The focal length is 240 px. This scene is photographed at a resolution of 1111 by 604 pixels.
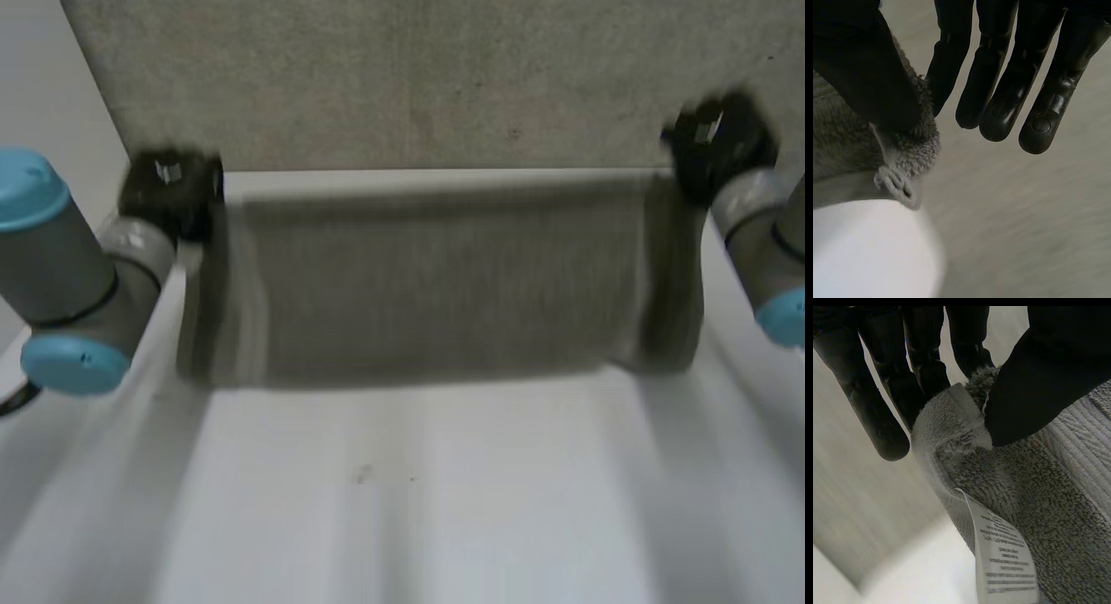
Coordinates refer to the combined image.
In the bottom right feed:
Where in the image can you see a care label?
[1004,557]

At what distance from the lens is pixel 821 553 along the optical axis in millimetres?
523

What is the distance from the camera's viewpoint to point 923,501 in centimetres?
58.6

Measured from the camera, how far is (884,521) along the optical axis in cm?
57.0

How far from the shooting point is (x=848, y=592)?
0.504 metres

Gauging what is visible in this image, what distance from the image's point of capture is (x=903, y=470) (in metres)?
0.566

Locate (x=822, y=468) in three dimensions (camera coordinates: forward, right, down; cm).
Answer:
(52.5, -30.5, 2.9)

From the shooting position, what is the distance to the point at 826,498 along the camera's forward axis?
0.535 metres

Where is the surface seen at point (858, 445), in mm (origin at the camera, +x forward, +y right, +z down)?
(536, -231, -20)

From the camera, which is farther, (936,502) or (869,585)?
(936,502)

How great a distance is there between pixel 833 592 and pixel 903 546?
15.6cm

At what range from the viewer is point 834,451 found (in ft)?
1.728

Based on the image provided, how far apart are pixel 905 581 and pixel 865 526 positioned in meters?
0.208

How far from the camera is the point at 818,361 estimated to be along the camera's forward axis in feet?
1.635

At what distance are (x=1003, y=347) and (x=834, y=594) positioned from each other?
651 millimetres

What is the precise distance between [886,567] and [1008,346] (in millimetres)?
569
